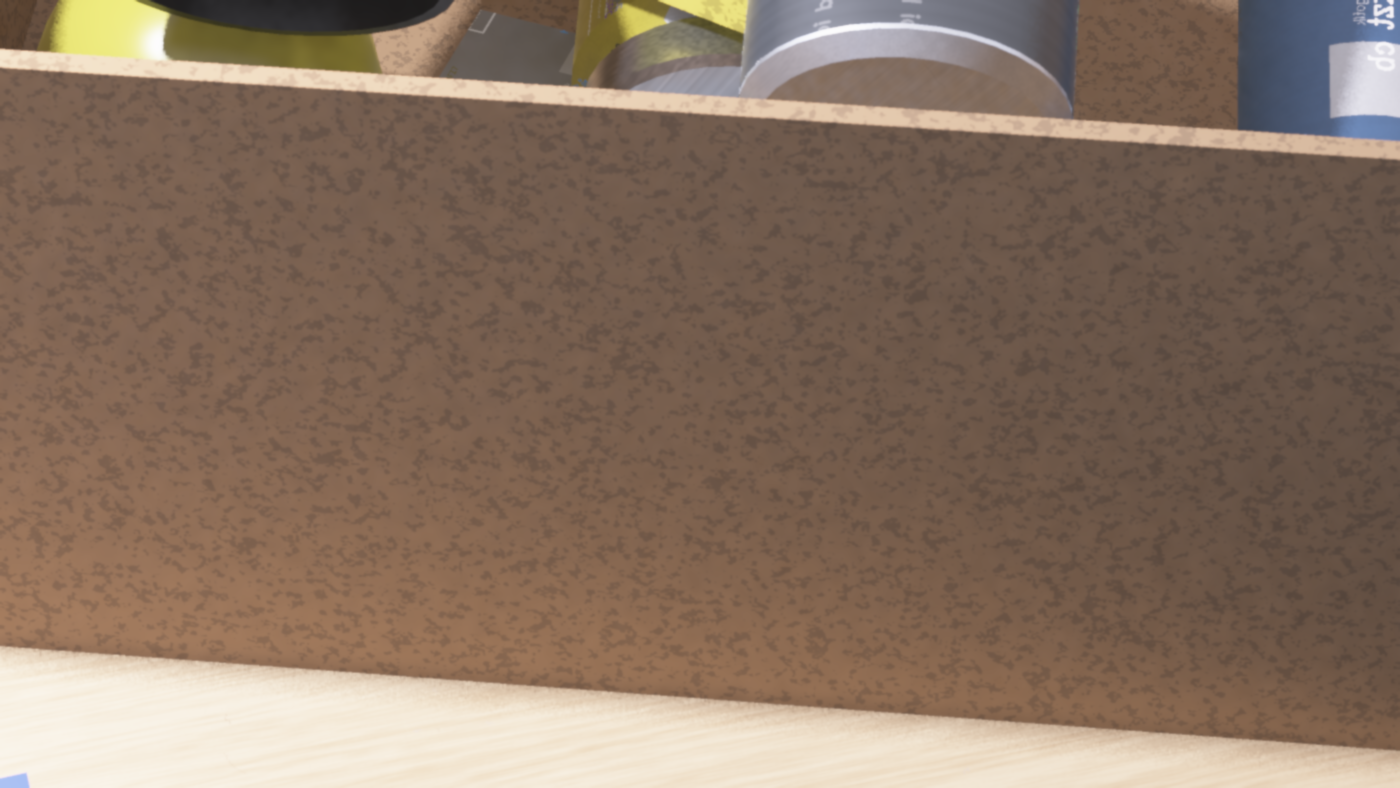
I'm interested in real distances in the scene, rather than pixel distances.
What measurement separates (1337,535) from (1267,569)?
0.057 feet

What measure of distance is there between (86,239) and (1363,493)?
10.06 inches

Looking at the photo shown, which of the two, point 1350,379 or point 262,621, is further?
point 262,621

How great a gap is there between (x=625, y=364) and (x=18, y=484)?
0.136 metres

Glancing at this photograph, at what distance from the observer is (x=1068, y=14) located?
78.2 cm

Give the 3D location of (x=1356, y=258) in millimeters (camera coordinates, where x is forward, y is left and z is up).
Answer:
(743, -122, 25)

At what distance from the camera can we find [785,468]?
2.624 ft

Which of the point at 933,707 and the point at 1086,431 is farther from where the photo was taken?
the point at 933,707

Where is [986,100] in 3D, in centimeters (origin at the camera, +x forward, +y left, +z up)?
(77.0, -5.5, 5.7)

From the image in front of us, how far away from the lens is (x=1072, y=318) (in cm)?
76.2

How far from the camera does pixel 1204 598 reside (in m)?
0.817

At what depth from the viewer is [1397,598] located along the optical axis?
2.662 ft

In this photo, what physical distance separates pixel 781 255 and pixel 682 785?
0.452ft

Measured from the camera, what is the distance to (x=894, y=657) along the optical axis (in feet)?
2.754

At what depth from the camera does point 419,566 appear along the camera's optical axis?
32.77 inches

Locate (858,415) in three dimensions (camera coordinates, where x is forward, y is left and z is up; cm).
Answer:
(78.7, -3.1, -0.4)

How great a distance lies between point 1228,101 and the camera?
0.982m

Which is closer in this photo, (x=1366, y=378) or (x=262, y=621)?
(x=1366, y=378)

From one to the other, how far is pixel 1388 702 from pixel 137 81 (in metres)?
0.293

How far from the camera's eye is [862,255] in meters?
0.755

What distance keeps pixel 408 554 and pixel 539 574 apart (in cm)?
2.8
